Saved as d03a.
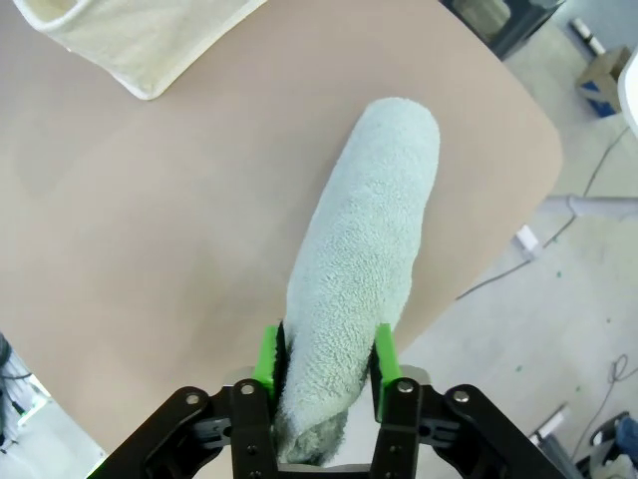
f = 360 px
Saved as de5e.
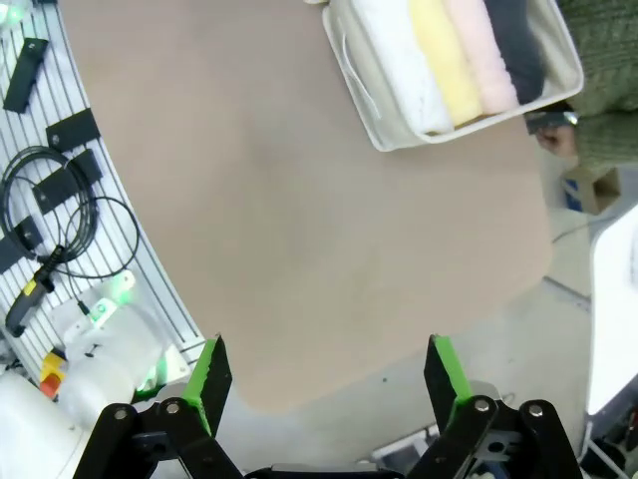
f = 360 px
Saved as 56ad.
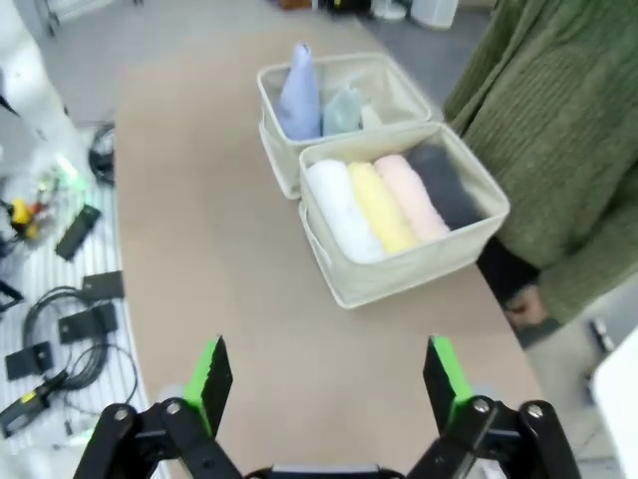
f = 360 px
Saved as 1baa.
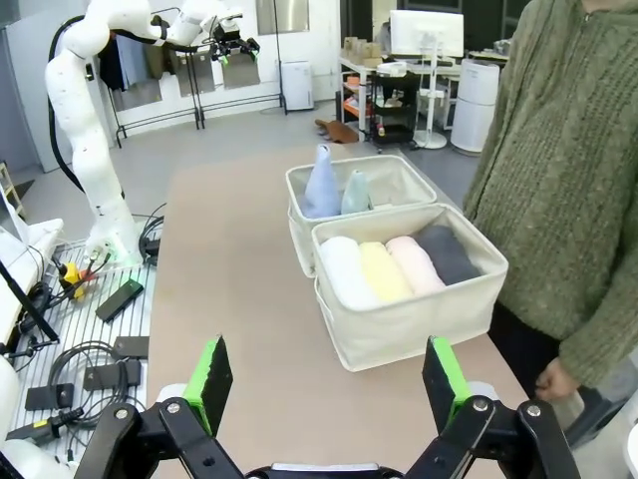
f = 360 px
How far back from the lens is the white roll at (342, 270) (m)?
0.570
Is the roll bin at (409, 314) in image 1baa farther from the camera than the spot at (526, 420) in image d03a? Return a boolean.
false
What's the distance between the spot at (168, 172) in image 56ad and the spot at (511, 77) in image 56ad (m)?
0.665
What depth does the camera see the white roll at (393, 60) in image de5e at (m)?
0.335
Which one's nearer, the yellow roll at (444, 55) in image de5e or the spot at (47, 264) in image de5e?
yellow roll at (444, 55) in image de5e
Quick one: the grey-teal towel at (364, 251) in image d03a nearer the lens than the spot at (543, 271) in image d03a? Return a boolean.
true
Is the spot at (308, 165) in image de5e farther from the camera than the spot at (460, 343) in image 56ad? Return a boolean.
false
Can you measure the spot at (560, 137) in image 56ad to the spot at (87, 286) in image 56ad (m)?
0.956
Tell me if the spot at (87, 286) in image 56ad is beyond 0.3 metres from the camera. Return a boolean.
true
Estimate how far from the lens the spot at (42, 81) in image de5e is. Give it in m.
0.487
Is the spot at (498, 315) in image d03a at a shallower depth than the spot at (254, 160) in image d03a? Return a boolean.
false
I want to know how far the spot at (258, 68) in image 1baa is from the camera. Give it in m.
3.981
